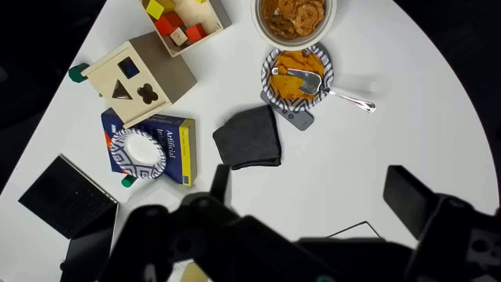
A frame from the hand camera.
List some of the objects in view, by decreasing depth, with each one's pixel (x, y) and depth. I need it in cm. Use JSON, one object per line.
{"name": "black laptop", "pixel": [63, 197], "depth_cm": 97.1}
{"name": "patterned paper bowl", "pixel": [139, 155], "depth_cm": 76.3}
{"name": "blue book", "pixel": [176, 135], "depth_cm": 72.4}
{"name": "black folded cloth", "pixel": [250, 138], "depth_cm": 71.0}
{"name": "gray remote control", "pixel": [301, 120], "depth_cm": 67.7}
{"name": "patterned paper bowl", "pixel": [296, 105], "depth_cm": 64.1}
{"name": "metal serving spoon", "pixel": [312, 84], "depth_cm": 61.6}
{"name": "red wooden block", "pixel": [195, 33], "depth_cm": 60.4}
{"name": "red wooden block", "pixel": [168, 22], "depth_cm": 57.6}
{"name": "wooden shape sorter box", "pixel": [139, 79], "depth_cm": 57.3}
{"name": "white bowl of cookies", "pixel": [286, 25], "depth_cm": 56.6}

